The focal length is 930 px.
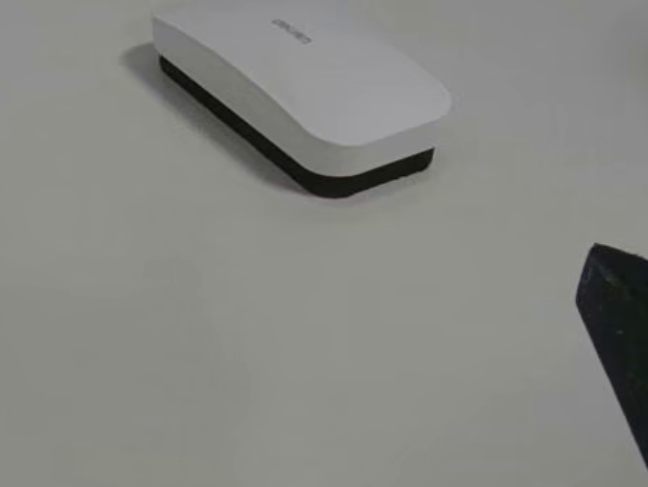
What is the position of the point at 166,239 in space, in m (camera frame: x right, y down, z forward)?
(-0.057, -0.002, 0.331)

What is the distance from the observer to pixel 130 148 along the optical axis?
0.37 metres

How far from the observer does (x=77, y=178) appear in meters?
0.35

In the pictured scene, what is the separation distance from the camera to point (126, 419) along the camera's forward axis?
0.874 feet

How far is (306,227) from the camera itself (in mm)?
345

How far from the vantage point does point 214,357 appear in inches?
11.39

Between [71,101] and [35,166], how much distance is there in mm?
52

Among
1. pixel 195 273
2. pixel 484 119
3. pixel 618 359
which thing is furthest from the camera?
pixel 484 119

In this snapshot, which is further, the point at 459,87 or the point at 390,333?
the point at 459,87

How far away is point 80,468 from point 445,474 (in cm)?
10.2

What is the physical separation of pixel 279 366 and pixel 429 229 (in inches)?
3.58

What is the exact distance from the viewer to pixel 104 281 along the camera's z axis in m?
0.31

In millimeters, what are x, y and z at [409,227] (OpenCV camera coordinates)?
(29, -6, 351)

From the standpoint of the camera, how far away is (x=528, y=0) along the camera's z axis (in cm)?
52.3

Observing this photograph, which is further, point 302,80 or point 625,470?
point 302,80

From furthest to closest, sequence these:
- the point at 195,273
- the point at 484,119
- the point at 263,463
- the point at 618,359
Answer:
the point at 484,119 > the point at 195,273 > the point at 263,463 > the point at 618,359

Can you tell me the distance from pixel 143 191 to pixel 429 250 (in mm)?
108

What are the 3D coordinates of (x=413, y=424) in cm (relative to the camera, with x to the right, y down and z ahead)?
(2.5, 5.3, 27.9)

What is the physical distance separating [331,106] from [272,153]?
3.4 centimetres

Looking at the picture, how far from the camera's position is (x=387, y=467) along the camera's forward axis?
0.871 feet

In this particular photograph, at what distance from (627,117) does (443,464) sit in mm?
220

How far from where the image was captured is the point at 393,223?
35.2 centimetres

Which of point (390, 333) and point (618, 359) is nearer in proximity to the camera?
point (618, 359)
